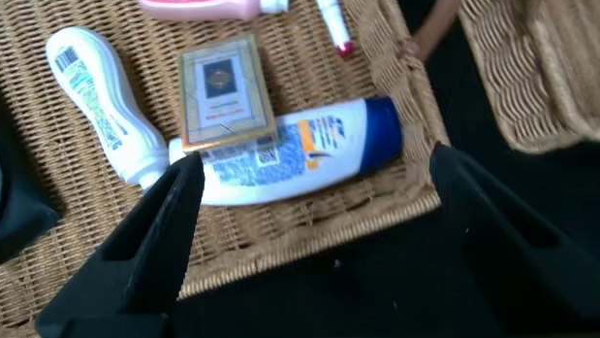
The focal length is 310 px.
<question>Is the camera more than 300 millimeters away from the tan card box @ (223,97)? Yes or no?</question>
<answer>No</answer>
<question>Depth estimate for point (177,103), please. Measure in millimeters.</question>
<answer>262 millimeters</answer>
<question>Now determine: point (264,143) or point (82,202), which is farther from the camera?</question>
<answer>Point (82,202)</answer>
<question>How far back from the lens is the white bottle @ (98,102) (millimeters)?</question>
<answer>223 millimeters</answer>
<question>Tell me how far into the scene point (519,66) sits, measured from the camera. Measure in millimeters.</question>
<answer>227 millimeters</answer>
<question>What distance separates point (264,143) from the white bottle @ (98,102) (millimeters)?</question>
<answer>126 millimeters</answer>
